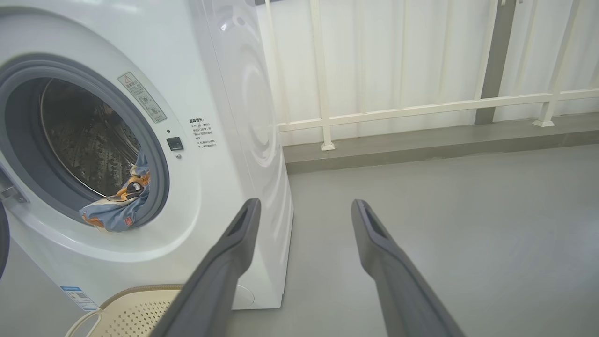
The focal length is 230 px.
**depth of the white railing seen at [412, 110]**
~118.2cm

**depth of the spot at pixel [285, 38]**
~106.3cm

**depth of the spot at pixel [454, 160]**
~111.7cm

**depth of the spot at pixel [442, 123]**
~129.0cm

**depth of the spot at pixel [396, 216]**
~86.0cm

**depth of the spot at pixel [146, 297]**
~56.0cm

